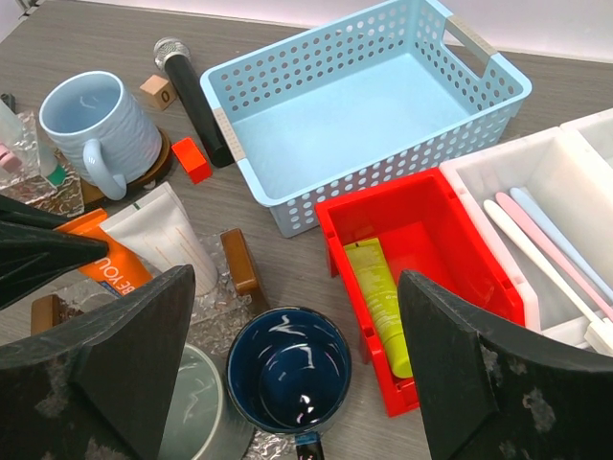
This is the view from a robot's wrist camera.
distance between the surface at x=288, y=236 and the surface at x=31, y=75: 52.1 centimeters
viewer distance to the surface at x=280, y=265: 42.9 centimeters
3D distance between the surface at x=7, y=198 and the surface at x=280, y=265: 24.6 centimeters
